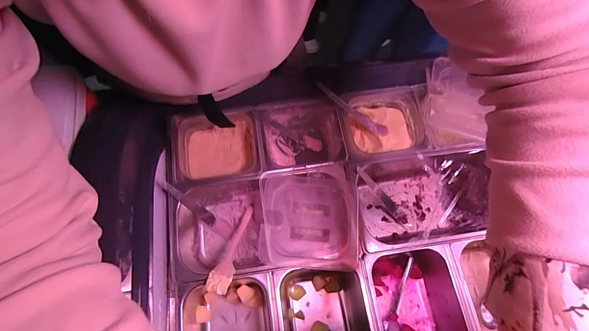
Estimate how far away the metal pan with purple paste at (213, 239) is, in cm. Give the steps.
Endpoints: (207, 183), (206, 273)
Physical span ≈ 17.8 cm
Span in the image = sqrt((207 - 206)^2 + (273 - 183)^2) = 90 px
Focal length ≈ 300 px
Depth = focal length * physical span / span in the image = 300 * 17.8 / 90 = 59.3 cm
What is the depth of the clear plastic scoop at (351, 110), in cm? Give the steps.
Endpoints: (318, 87), (387, 133)
Physical span ≈ 17.9 cm
Span in the image = sqrt((387 - 318)^2 + (133 - 87)^2) = 83 px
Depth = focal length * physical span / span in the image = 300 * 17.9 / 83 = 64.7 cm
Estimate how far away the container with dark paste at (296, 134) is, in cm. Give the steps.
Endpoints: (262, 140), (341, 130)
Physical span ≈ 17.6 cm
Span in the image = sqrt((341 - 262)^2 + (140 - 130)^2) = 80 px
Depth = focal length * physical span / span in the image = 300 * 17.6 / 80 = 66.0 cm
